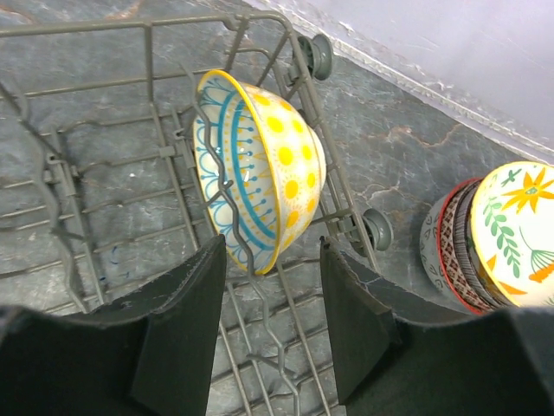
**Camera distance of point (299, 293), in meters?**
Maybe 0.278 m.

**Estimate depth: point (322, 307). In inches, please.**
Depth: 11.1 in.

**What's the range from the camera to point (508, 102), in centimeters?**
Depth: 34.1 cm.

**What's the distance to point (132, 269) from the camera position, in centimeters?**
It's about 24.1 cm away.

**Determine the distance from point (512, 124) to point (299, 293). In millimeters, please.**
They're about 304 mm apart.

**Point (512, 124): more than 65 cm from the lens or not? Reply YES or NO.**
NO

